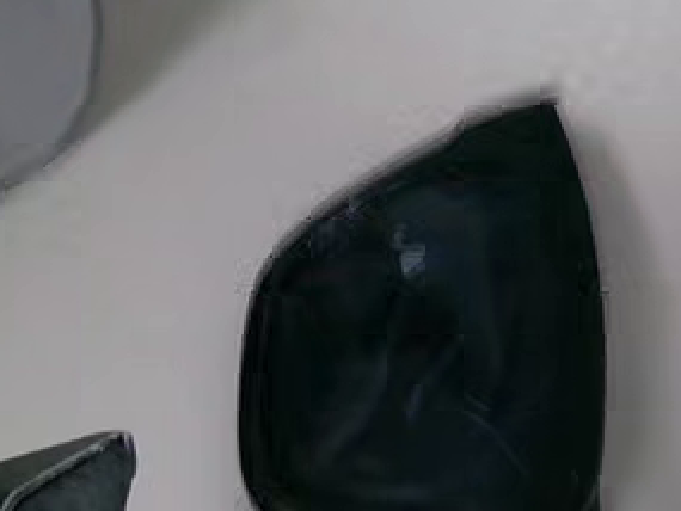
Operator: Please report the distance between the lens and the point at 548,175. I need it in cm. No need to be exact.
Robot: Close to 13 cm.
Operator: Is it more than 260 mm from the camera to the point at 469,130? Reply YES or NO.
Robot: NO
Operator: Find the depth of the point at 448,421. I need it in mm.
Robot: Looks like 119 mm.
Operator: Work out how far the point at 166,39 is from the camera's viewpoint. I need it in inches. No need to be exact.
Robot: Approximately 7 in.
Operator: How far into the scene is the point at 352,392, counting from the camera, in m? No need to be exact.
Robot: Its depth is about 0.12 m.
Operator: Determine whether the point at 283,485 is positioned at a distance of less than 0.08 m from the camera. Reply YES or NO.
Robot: NO
